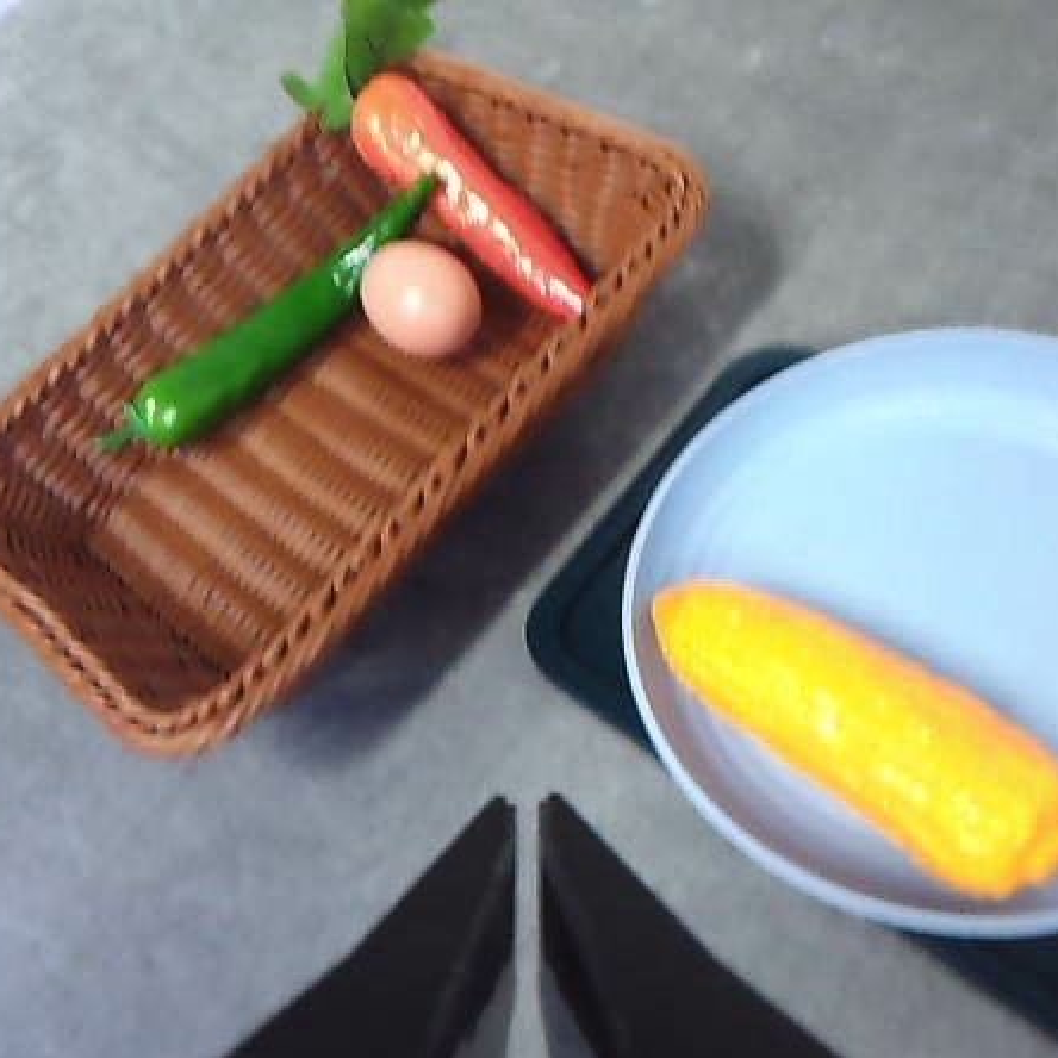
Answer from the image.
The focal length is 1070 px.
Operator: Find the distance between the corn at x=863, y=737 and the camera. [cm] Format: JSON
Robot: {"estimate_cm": 30}
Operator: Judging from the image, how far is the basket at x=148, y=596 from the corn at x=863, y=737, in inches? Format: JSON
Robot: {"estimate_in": 11}
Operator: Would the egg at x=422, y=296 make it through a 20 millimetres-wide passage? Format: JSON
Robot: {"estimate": false}
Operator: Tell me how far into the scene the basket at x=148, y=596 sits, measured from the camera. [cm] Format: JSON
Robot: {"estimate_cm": 44}
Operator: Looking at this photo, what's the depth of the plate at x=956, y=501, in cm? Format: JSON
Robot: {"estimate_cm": 37}
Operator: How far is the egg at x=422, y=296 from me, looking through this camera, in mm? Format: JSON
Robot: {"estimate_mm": 422}
